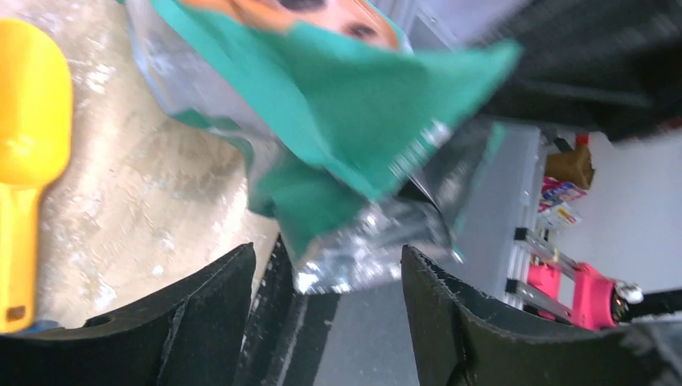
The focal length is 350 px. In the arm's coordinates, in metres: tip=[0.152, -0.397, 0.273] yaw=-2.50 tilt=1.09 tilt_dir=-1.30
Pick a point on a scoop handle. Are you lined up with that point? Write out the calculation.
Scoop handle: pixel (18, 196)
Where the gripper would land, going straight down: (311, 251)
Offset right in the image ≈ -0.134 m
Offset up in the image ≈ 0.036 m
Image right, in the arm's axes = (cos(yaw), sin(yaw)) = (cos(-2.50), sin(-2.50)) = (-0.801, -0.598)
Image up, in the arm's axes = (-sin(yaw), cos(yaw)) = (0.598, -0.801)
Move = offset right · image right + offset up · image up = -0.134 · (-0.801, -0.598) + 0.036 · (0.598, -0.801) = (0.129, 0.051) m
Goal = tip + move = (0.152, -0.397) + (0.129, 0.051) = (0.281, -0.346) m
Distance to move = √(0.129² + 0.051²) = 0.139 m
Lined up (within 0.02 m)? 0.139 ≥ 0.02, so no
